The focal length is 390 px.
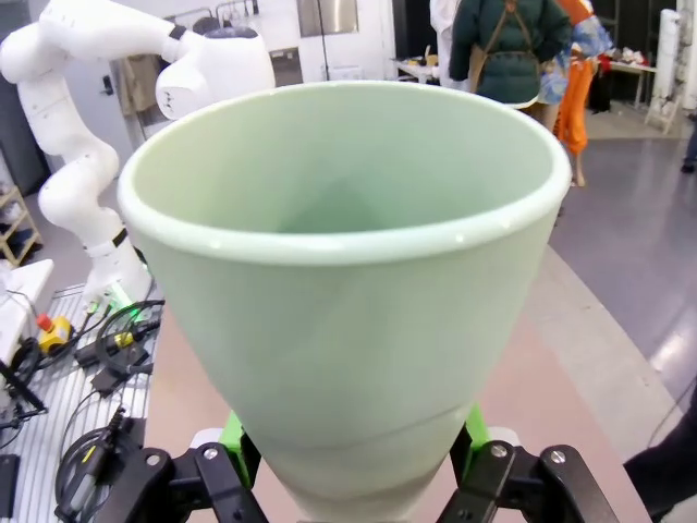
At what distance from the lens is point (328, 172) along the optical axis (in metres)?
0.114

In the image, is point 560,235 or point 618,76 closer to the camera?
point 560,235

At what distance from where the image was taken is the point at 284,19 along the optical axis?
3.265 metres

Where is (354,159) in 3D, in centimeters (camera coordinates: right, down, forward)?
(0.2, -3.4, 11.2)

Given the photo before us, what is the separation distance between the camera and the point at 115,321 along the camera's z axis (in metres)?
0.819

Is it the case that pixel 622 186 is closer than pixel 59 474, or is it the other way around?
pixel 59 474

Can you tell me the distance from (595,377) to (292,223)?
1722 millimetres

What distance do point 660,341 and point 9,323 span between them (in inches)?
100.31

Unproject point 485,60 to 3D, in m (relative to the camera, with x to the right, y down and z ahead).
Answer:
(0.634, -1.004, 1.575)

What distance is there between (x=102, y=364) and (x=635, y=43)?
21.035 ft

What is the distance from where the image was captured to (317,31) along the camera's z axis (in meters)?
3.410

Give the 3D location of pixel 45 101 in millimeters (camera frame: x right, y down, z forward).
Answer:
(-592, -341, 553)

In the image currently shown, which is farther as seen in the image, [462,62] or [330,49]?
[330,49]

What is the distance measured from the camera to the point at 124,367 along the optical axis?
28.30 inches

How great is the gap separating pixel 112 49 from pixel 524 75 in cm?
170.3

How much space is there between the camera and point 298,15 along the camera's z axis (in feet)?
10.746

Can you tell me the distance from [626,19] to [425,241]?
20.138 ft

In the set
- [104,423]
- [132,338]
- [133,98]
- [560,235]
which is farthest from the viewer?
[133,98]

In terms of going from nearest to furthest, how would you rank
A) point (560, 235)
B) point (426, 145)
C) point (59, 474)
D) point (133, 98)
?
point (426, 145)
point (59, 474)
point (560, 235)
point (133, 98)

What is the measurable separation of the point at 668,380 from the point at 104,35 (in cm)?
217.5

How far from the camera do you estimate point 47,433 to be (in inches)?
24.30

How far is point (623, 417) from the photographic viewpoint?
1.237 meters

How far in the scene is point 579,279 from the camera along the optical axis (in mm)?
1858
